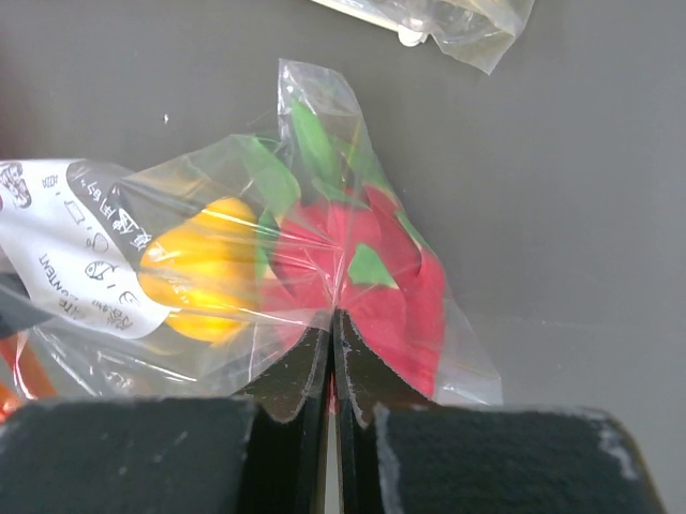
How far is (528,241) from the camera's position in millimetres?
252

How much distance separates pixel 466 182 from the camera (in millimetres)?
260

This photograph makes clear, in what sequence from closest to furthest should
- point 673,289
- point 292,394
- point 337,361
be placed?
point 292,394 < point 337,361 < point 673,289

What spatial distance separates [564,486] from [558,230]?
0.812 ft

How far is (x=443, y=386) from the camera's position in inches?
9.90

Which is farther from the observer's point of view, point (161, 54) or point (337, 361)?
point (161, 54)

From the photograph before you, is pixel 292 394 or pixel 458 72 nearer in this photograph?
pixel 292 394

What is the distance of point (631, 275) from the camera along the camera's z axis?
0.786ft

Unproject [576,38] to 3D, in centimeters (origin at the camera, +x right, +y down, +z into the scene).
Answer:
(13.9, -13.3, 24.8)

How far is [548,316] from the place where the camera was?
249 millimetres

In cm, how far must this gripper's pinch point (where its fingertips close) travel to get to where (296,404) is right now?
7.5

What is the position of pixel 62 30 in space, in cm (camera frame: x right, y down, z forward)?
(-22.3, -18.3, 33.0)

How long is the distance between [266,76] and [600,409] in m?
0.300

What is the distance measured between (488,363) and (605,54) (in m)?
0.197

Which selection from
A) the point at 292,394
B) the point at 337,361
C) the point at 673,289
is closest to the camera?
the point at 292,394

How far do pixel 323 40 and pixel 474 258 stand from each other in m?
0.177

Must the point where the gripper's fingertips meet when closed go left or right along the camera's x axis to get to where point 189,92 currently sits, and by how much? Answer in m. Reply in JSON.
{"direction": "left", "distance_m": 0.108}

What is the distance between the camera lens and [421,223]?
26.6 cm

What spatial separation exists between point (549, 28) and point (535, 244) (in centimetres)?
13.2

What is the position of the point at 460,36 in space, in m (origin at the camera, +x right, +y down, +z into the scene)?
(0.065, -0.124, 0.231)

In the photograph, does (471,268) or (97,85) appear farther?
(97,85)

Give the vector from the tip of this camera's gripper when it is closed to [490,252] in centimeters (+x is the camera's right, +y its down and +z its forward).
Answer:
(9.4, -2.5, 10.8)

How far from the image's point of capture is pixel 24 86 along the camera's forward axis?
0.337m

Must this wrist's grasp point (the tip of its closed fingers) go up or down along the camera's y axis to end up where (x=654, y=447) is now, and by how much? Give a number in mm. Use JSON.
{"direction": "down", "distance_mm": 86}

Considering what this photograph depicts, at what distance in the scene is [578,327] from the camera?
0.805ft

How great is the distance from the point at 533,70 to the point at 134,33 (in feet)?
0.941

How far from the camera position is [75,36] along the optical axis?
1.073 ft
